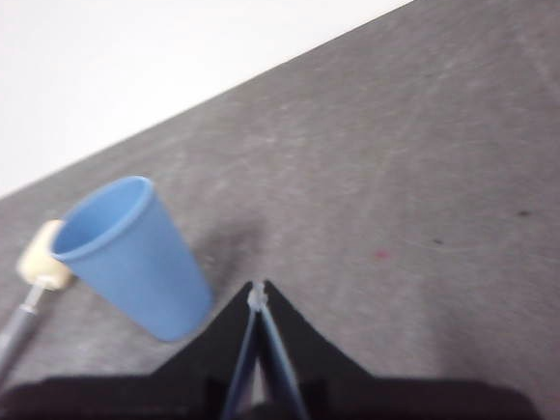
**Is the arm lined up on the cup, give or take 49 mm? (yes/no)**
no

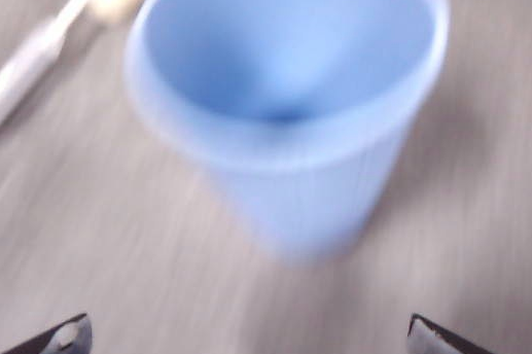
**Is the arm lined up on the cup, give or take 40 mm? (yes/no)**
no

